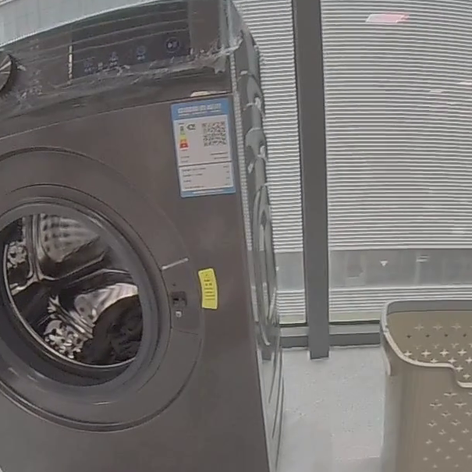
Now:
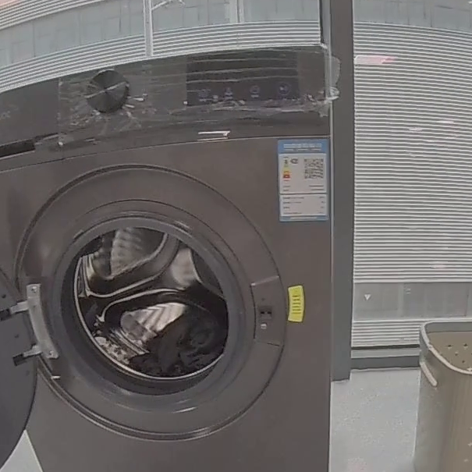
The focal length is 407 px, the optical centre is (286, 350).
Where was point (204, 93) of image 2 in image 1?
[89, 61]
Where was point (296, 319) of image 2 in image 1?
[210, 305]
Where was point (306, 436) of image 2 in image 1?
[239, 430]
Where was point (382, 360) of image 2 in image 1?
[367, 337]
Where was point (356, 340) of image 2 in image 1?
[339, 315]
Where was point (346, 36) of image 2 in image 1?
out of view
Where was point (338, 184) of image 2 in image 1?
[308, 148]
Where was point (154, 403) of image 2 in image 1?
[86, 393]
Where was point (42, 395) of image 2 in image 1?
out of view
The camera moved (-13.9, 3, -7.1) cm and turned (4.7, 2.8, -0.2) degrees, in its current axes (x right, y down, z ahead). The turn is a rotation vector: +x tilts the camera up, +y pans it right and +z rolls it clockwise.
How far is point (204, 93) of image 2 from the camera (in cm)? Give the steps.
In image 1: (89, 61)
Lens distortion: too large to triangulate
Depth ≈ 46.7 cm
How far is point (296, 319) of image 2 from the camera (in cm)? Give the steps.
In image 1: (210, 305)
Lens distortion: small
With the camera's turn undone = (210, 305) rotated by (-4.7, -2.8, 0.2) degrees = (190, 338)
Parallax in x = 190 − 296 = -106 px
Pixels from centre = 190 − 286 = -96 px
Depth = (focal length × move right − pixels from centre × move ahead) / parallax = (407 × (-13.9) − (-96) × (-7.1)) / (-106) = (-5657.3 − 681.6) / (-106) = -6338.9 / (-106) = 59.8 cm
